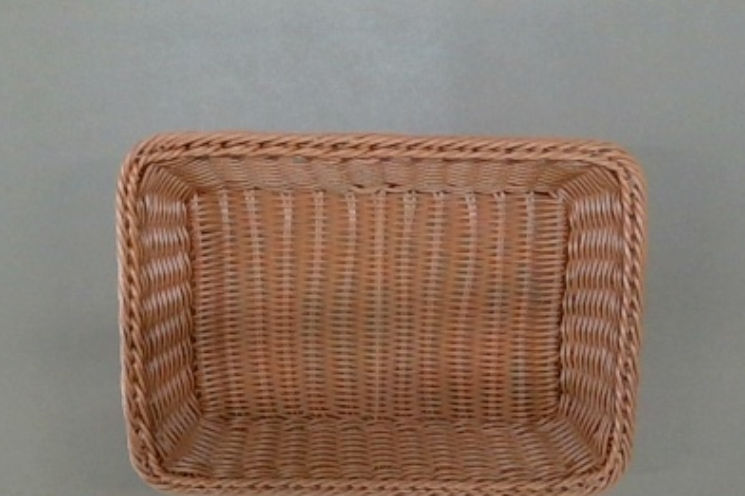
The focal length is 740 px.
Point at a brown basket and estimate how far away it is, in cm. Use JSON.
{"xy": [363, 314], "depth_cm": 54.4}
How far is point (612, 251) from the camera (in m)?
0.499
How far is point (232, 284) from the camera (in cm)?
54.0
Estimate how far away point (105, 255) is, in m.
0.540
